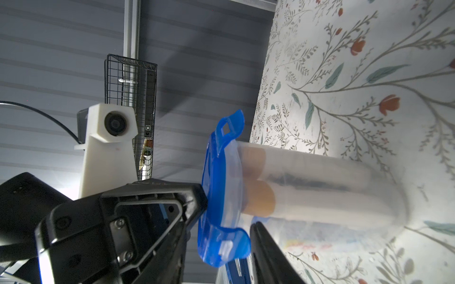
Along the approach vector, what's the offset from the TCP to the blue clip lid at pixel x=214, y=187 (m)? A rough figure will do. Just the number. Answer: 0.01
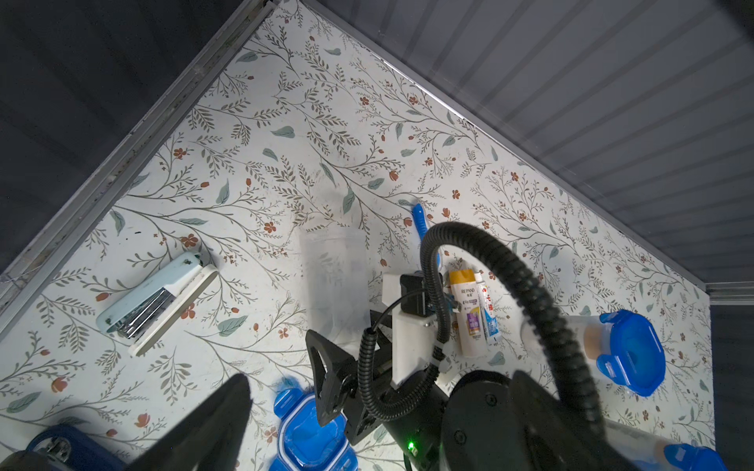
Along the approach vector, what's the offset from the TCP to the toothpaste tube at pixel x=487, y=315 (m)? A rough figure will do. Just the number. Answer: 0.26
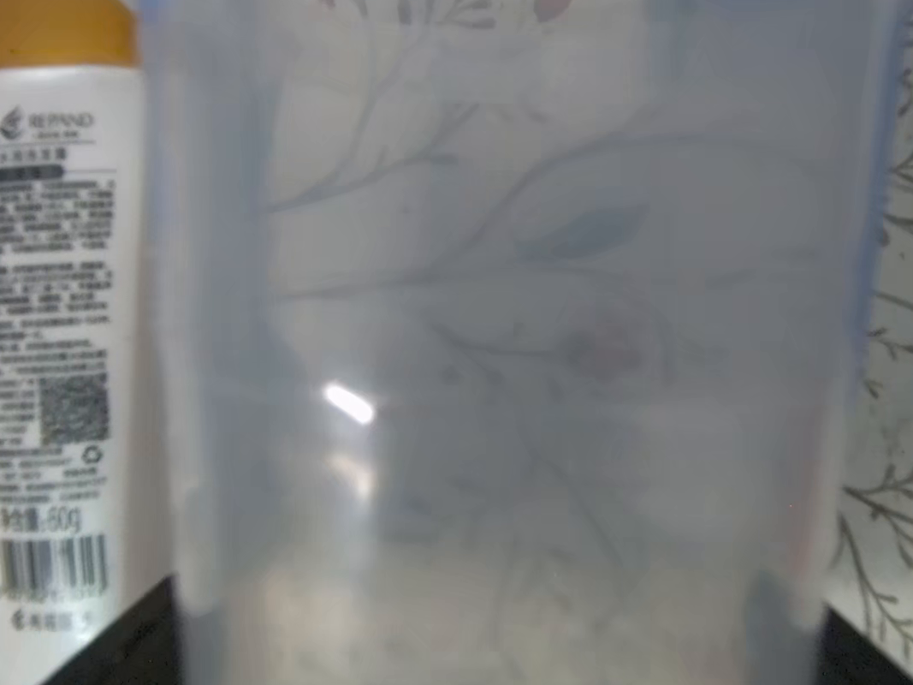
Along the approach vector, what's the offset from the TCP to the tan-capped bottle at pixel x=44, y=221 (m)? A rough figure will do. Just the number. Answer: 0.04
